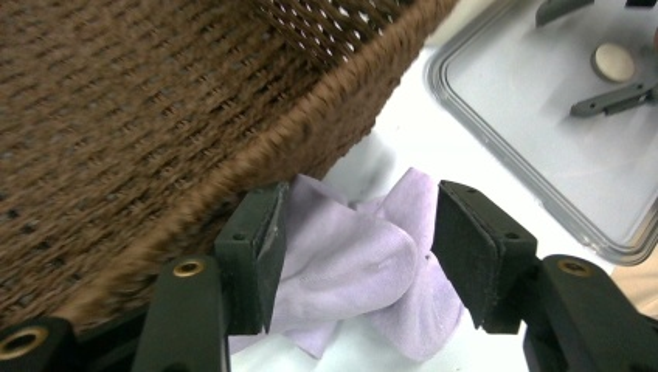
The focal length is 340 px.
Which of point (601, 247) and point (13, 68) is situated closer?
point (13, 68)

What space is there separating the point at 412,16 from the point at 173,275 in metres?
0.102

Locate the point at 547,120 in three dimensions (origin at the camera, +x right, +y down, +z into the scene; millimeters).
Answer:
(166, -50, 255)

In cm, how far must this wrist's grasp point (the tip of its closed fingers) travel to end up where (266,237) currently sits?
4.4

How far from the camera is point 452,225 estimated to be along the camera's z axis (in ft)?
0.298

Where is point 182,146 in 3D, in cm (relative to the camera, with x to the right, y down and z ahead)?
(-8.9, -2.4, 20.2)

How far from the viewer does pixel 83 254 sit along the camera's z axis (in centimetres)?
17.8

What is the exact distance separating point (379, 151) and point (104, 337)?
0.186 meters

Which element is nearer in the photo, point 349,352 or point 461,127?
point 349,352

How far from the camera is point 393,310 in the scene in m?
0.184

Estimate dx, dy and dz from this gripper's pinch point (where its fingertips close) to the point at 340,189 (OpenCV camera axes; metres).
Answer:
(-0.003, -0.005, 0.099)

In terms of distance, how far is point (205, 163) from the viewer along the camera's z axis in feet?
0.658

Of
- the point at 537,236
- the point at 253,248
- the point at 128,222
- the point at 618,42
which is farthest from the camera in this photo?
the point at 618,42

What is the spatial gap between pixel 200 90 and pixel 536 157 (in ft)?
0.778

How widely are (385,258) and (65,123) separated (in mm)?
198

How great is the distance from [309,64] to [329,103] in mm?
142

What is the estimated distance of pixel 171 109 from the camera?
208mm

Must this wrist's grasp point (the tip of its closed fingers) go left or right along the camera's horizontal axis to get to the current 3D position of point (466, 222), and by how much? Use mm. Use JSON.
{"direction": "right", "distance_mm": 24}

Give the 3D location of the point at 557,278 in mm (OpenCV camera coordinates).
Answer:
(43, 18, 63)

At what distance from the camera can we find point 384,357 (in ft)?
0.624

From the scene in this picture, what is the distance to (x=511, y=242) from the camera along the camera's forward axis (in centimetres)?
6.9

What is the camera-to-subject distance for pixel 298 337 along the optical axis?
0.180 metres

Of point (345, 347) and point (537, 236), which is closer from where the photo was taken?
point (345, 347)

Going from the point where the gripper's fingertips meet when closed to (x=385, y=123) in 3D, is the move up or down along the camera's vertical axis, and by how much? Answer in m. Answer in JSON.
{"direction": "up", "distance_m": 0.051}

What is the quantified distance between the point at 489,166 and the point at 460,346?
0.120 m

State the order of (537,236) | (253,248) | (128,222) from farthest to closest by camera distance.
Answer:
(537,236)
(128,222)
(253,248)

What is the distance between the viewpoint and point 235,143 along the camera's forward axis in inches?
8.14
